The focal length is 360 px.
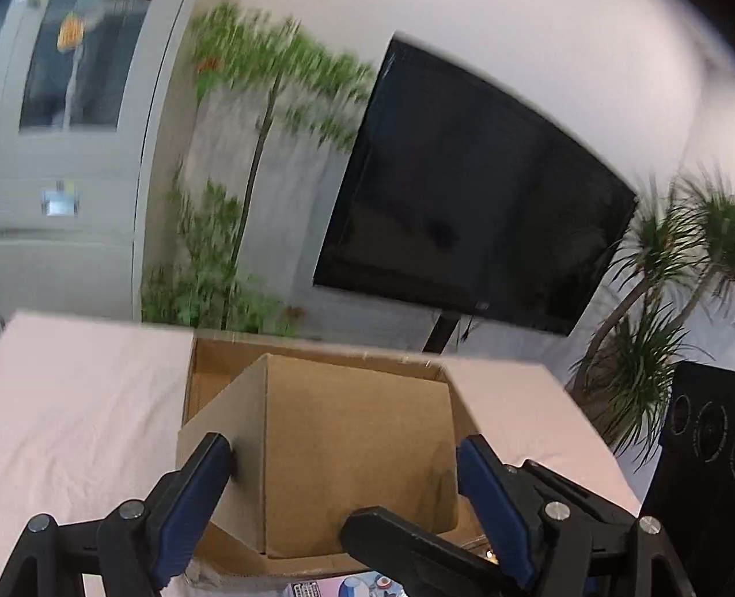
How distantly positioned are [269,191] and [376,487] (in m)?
1.063

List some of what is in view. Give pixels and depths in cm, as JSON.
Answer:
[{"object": "pink table", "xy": [53, 431], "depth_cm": 29.3}]

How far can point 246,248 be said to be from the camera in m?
1.115

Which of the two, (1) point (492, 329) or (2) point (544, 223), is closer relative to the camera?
(2) point (544, 223)

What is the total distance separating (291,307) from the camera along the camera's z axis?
126.9cm

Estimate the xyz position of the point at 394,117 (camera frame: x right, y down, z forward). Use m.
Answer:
(0.070, -0.426, 0.749)

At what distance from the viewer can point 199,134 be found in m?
0.886

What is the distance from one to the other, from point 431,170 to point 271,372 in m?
0.836

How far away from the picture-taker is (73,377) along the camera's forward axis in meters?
0.381

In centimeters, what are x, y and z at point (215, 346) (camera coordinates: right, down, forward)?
(-21.2, 6.5, 45.8)

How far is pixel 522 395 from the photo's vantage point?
76.1 centimetres

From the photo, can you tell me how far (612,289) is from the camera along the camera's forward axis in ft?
4.367

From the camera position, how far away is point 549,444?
2.038 feet

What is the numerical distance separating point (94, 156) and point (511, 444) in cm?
100.2

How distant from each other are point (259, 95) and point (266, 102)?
0.032 metres

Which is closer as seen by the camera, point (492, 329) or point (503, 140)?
point (503, 140)

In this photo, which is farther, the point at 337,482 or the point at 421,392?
the point at 421,392

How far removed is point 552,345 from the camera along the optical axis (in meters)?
1.558
